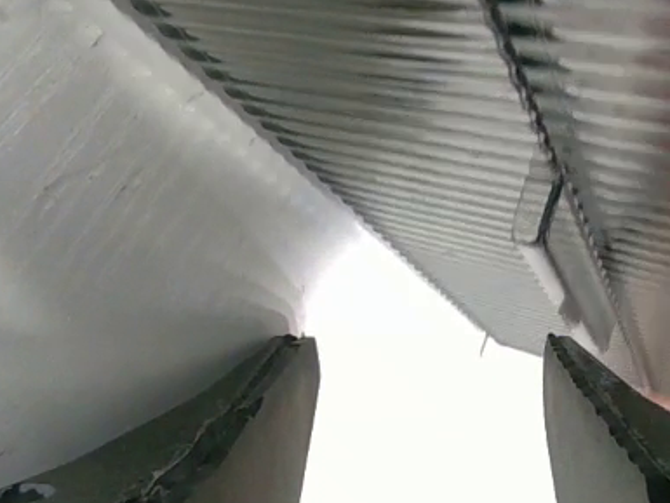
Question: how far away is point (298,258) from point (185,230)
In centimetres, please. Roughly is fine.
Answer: Around 3 centimeters.

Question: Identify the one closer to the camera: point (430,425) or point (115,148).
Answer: It looks like point (115,148) is nearer.

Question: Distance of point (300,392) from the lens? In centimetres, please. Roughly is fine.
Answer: Estimated at 14 centimeters.

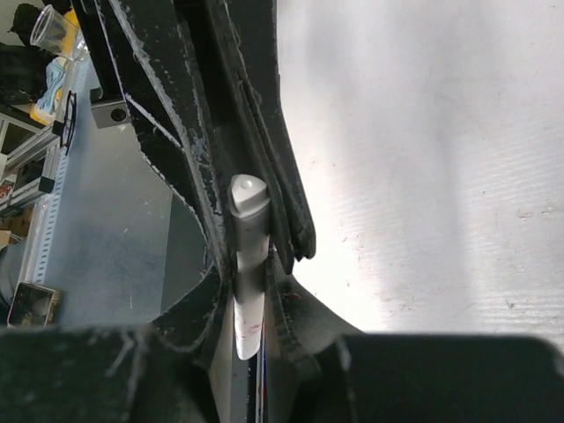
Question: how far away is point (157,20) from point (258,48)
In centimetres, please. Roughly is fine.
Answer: Around 3 centimeters.

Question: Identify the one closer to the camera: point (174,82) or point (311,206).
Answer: It looks like point (174,82) is nearer.

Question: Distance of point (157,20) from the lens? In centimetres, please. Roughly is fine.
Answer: Estimated at 10 centimeters.

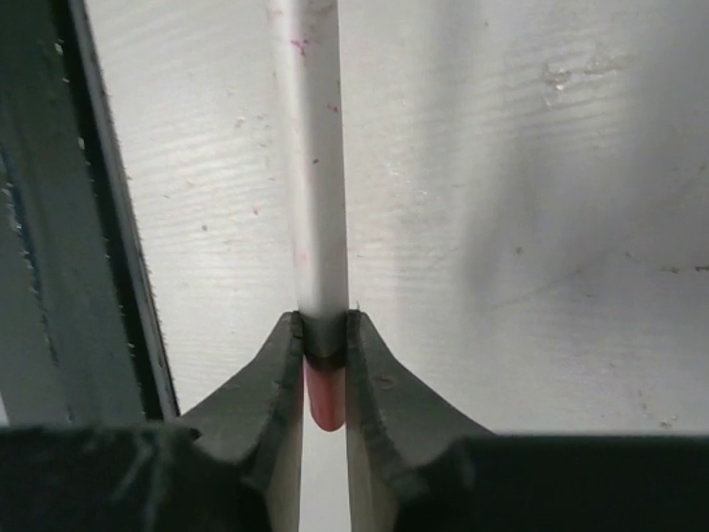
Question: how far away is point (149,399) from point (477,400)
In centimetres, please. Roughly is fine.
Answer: Around 18 centimeters.

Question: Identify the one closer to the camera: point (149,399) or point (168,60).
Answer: It looks like point (168,60) is nearer.

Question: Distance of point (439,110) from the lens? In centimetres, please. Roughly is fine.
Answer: Estimated at 19 centimeters.

